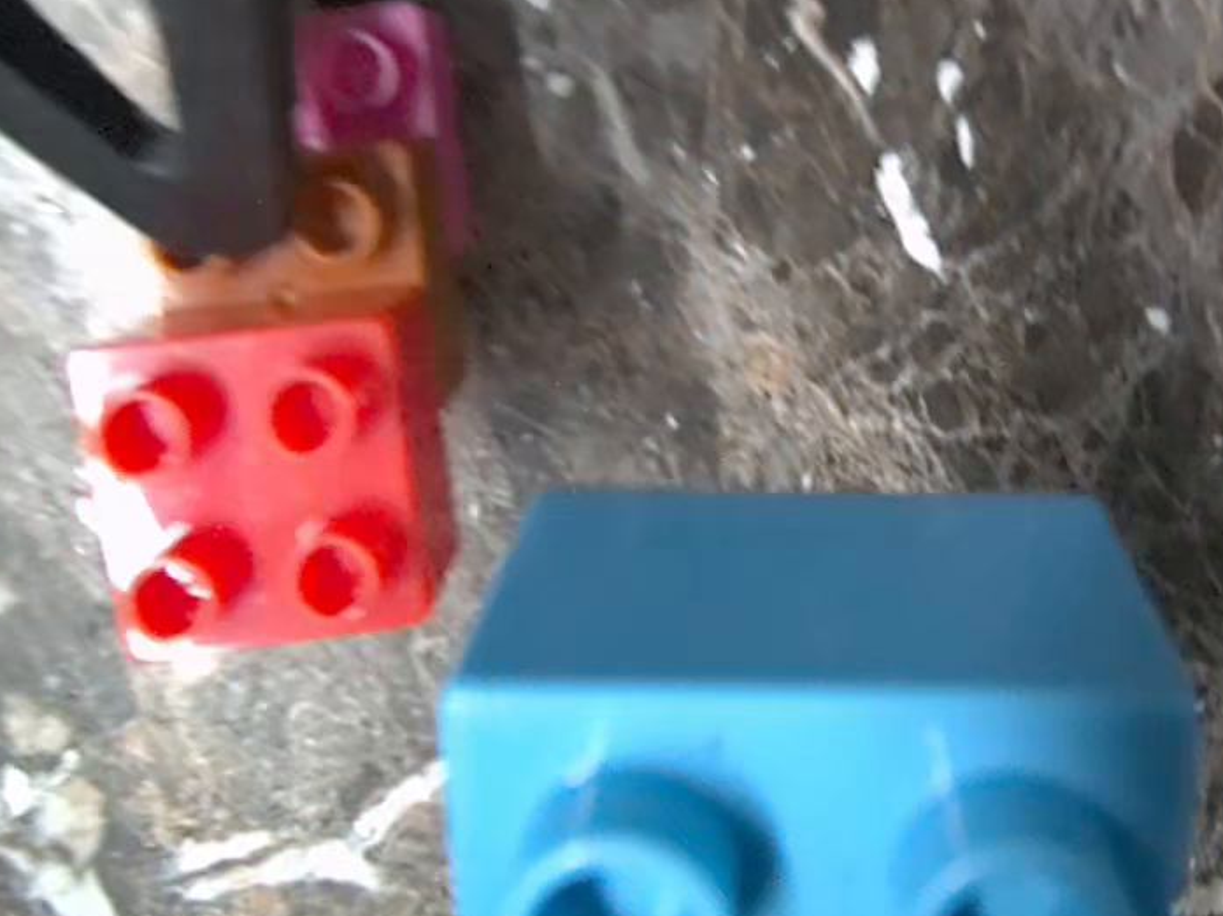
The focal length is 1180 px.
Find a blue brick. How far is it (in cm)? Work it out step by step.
Location: (818, 732)
Endpoints: (457, 900), (1174, 900)
Size in the image = 1174 − 457 = 717 px
Actual size ≈ 3.2 cm
Depth = focal length × actual size ÷ size in the image = 1180 × 3.2 ÷ 717 = 5.3 cm
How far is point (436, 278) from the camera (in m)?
0.14
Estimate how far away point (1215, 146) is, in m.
0.19
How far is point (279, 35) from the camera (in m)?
0.10
